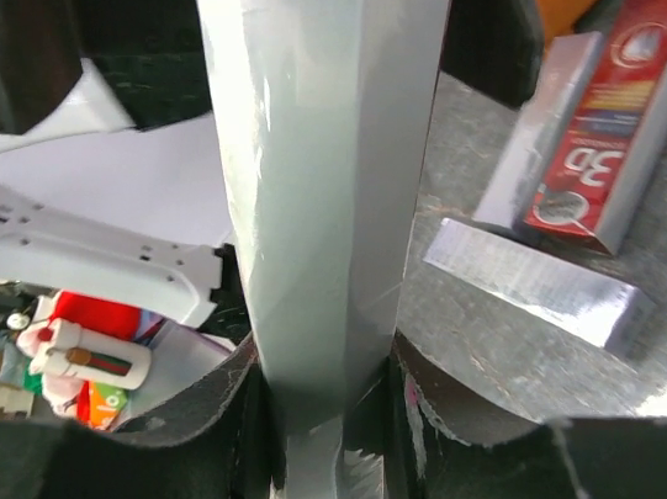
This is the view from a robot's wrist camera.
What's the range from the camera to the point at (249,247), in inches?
3.2in

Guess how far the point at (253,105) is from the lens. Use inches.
2.7in

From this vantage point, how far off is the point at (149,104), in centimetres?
25.1cm

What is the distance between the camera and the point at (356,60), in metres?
0.064m

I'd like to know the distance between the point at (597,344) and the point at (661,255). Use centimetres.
8.4cm

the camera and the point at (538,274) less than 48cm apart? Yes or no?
yes

